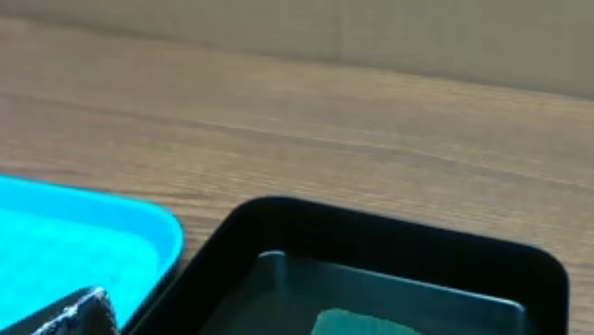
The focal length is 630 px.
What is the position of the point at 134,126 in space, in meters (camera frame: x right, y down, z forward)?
(-0.130, -0.035, 0.546)

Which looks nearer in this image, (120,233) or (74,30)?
(120,233)

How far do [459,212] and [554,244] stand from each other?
0.223 ft

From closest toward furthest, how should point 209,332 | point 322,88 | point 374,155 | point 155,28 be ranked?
1. point 209,332
2. point 374,155
3. point 322,88
4. point 155,28

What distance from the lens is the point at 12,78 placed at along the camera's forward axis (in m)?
0.631

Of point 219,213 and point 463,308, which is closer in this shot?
point 463,308

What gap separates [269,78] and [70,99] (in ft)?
0.577

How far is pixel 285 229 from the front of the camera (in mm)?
384

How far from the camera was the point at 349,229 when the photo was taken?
37.0 centimetres

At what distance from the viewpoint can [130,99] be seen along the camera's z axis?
0.589 meters

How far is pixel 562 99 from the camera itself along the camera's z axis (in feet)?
1.910

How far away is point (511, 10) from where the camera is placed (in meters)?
0.567

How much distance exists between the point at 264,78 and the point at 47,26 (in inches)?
11.09

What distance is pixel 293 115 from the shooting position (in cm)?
56.0

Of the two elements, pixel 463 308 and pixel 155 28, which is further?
pixel 155 28

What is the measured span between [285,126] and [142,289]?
0.213m

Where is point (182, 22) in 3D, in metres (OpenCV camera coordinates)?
(-0.121, -0.158, 0.701)

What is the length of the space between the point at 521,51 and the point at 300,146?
246 mm

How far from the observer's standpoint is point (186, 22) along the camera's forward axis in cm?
69.9

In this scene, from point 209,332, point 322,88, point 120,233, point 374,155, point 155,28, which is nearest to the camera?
point 209,332

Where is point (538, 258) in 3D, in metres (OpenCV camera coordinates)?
(0.129, 0.049, 0.327)

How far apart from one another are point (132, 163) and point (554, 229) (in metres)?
0.310

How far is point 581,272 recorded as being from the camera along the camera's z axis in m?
0.375
